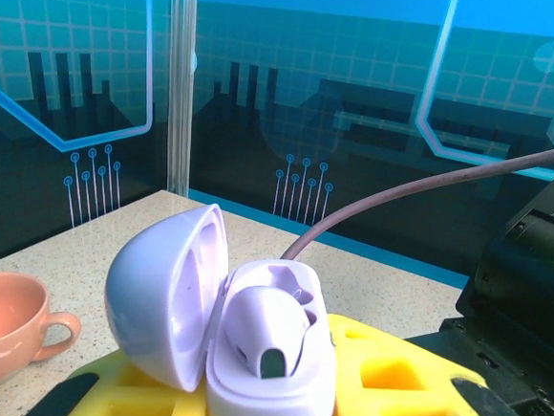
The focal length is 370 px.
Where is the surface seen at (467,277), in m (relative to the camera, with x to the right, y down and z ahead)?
(0.353, 0.129, 0.697)

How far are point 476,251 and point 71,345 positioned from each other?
25.63 inches

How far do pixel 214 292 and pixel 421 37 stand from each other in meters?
0.66

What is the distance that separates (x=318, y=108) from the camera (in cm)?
71.4

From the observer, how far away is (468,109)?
0.61 m

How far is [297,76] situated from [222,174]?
0.933ft

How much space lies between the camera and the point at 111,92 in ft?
2.18

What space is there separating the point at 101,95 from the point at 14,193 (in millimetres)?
221

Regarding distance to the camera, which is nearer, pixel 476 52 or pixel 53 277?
pixel 53 277

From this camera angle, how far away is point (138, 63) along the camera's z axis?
705mm

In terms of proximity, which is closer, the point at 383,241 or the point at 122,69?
the point at 122,69

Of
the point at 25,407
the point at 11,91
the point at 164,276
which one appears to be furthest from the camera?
the point at 11,91

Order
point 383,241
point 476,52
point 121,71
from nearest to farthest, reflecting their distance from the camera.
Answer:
point 476,52 → point 121,71 → point 383,241

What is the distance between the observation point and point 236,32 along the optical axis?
730 mm

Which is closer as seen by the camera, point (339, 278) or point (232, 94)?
point (339, 278)

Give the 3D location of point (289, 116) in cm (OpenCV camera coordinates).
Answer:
(2.5, -18.4, 74.3)

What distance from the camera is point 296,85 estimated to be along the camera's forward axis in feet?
2.35

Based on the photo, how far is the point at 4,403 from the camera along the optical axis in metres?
0.35

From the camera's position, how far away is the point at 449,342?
158 mm

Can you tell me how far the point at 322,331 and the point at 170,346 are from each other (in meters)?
0.03

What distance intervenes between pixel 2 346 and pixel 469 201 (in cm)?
68.6

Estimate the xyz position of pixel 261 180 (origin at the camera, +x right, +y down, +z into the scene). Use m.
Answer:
(-0.035, -0.061, 0.820)

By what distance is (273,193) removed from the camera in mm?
819
